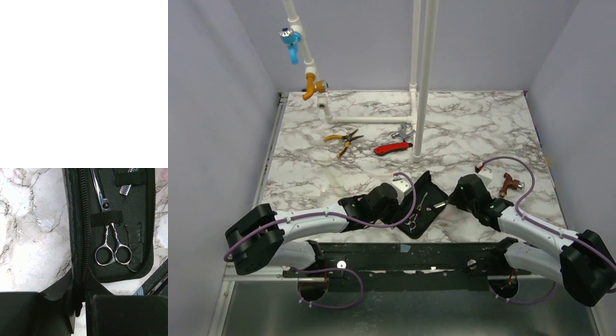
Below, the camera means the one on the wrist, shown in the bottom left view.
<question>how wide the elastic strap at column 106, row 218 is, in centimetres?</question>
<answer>1.7 cm</answer>
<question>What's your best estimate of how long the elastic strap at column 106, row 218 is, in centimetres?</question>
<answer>4.3 cm</answer>
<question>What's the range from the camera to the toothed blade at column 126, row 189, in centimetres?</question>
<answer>18.3 cm</answer>
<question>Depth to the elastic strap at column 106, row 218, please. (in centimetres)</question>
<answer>18.1 cm</answer>
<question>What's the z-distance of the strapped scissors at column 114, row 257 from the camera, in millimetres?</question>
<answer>189 mm</answer>
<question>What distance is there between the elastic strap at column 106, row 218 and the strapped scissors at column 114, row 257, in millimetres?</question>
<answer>53 mm</answer>
